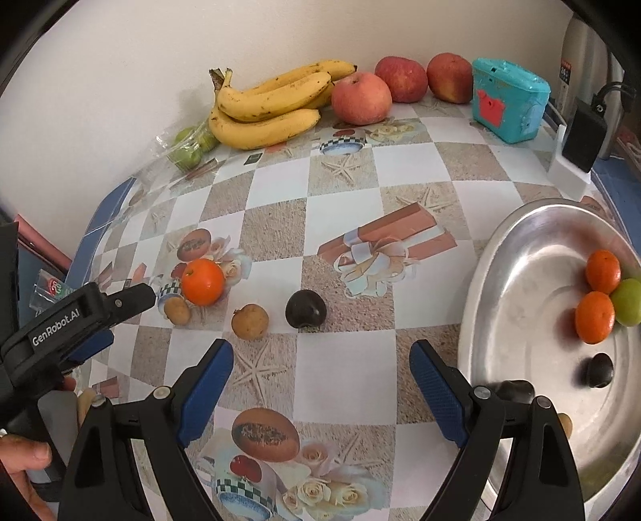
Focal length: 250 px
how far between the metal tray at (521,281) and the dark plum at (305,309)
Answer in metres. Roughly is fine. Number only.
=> 0.15
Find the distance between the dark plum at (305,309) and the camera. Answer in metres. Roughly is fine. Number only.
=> 0.15
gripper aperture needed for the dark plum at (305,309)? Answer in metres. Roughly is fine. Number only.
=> 0.03
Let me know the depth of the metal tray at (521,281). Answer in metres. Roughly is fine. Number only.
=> 0.13
